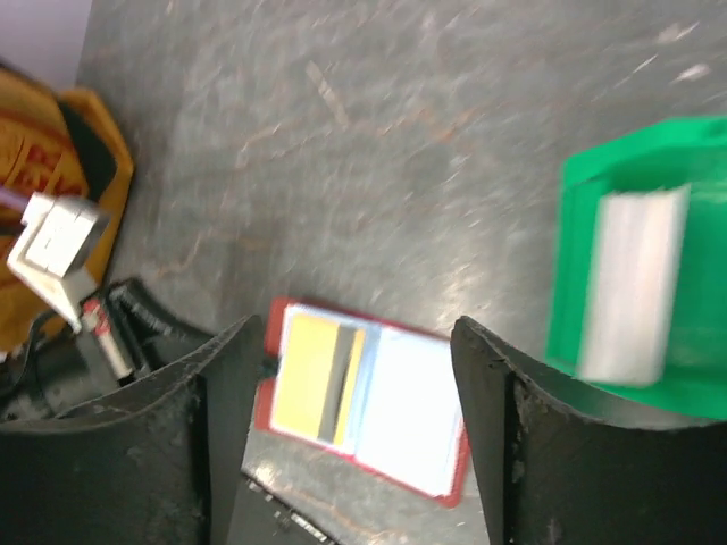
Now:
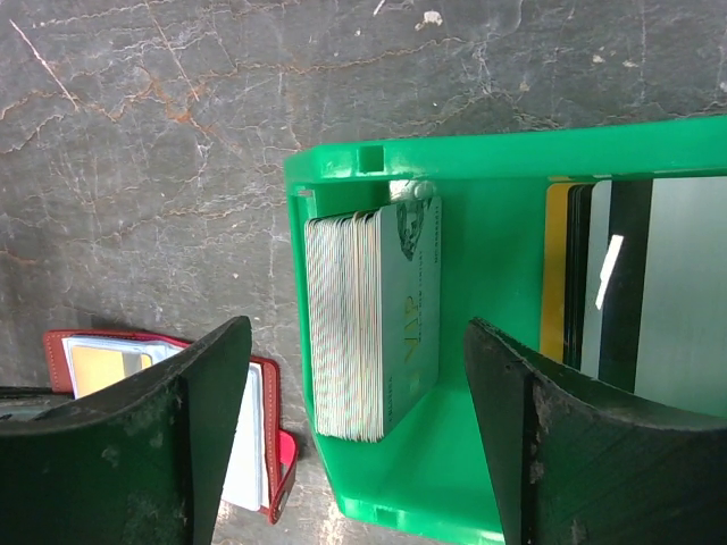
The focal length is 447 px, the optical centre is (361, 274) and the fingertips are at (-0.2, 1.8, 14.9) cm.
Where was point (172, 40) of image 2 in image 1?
[451, 79]
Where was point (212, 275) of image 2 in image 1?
[440, 264]
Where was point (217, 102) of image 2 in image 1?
[481, 126]
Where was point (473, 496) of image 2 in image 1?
out of view
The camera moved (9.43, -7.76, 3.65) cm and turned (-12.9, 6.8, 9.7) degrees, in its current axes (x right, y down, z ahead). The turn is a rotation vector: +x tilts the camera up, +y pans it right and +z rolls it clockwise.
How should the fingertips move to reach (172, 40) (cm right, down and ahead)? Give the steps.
Match in image 1: (451, 79)
Lens distortion: small
With the camera's turn undone = (451, 79) rotated by (12.9, -6.8, -9.7) degrees = (358, -62)
Parallax in x = 358 - 172 = 186 px
Pixels from centre = 358 - 361 = -3 px
Depth = (focal length · move right - pixels from centre · move ahead) / parallax = (447 · 9.43 - (-3) · 3.65) / 186 = (4215.21 - (-10.95)) / 186 = 4226.16 / 186 = 22.7 cm
Right of the camera ≈ -9.8 cm
Down from the camera ≈ -12.1 cm
Offset = (right, down, depth) - fingertips = (-9.8, -12.1, 22.7) - (-0.2, 1.8, 14.9) = (-9.6, -13.9, 7.8) cm
Between the fingers? no
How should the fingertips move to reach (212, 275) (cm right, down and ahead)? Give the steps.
Match in image 1: (440, 264)
Lens distortion: small
With the camera's turn undone = (440, 264) rotated by (12.9, -6.8, -9.7) degrees = (376, 153)
Parallax in x = 376 - 212 = 164 px
Pixels from centre = 376 - 361 = 15 px
Depth = (focal length · move right - pixels from centre · move ahead) / parallax = (447 · 9.43 - 15 · 3.65) / 164 = (4215.21 - 54.75) / 164 = 4160.46 / 164 = 25.4 cm
Right of the camera = (x - centre x) · depth / focal length = (212 - 361) · 25.4 / 447 = -8.5 cm
Down from the camera = (y - centre y) · depth / focal length = (275 - 274) · 25.4 / 447 = 0.1 cm
Offset = (right, down, depth) - fingertips = (-8.5, 0.1, 25.4) - (-0.2, 1.8, 14.9) = (-8.3, -1.7, 10.5) cm
Between the fingers? no
